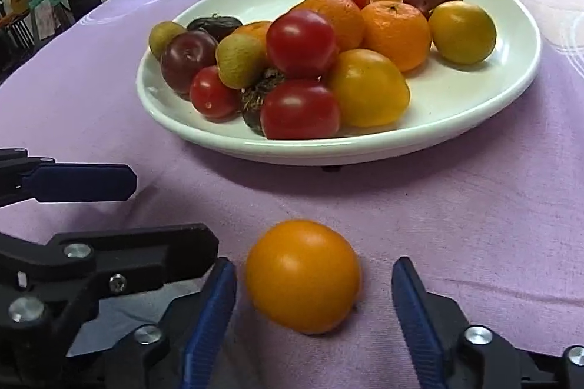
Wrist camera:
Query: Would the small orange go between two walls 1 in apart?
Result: No.
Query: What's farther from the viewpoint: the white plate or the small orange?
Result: The white plate.
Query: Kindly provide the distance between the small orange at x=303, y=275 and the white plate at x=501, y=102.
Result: 4.0 in.
